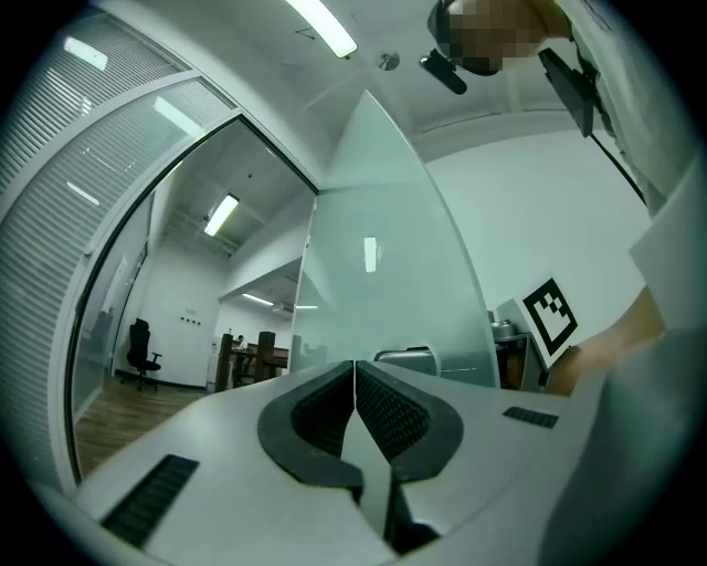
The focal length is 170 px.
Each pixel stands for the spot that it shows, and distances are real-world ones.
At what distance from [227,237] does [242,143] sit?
2339 mm

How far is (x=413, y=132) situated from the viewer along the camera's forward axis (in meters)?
1.785

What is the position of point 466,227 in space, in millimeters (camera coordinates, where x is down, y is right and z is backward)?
(-333, 702, -891)

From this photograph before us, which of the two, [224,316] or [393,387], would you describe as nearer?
[393,387]

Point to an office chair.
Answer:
(139, 352)

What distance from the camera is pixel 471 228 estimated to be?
0.873 meters

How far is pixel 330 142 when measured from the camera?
1839mm

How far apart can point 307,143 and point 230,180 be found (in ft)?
7.499

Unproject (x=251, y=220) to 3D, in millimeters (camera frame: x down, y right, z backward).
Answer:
(-1336, -2254, -3241)

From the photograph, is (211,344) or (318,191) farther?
(211,344)

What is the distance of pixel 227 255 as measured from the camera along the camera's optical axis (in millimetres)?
3882

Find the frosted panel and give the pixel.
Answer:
(388, 264)

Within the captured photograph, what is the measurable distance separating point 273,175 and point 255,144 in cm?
62.9

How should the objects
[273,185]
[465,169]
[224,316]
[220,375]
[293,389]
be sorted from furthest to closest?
[224,316], [273,185], [220,375], [465,169], [293,389]

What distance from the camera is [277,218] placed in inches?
117.60

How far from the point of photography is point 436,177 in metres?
1.161

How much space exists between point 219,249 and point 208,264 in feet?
1.822

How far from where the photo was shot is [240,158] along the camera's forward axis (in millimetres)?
2168

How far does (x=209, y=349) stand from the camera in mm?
3004
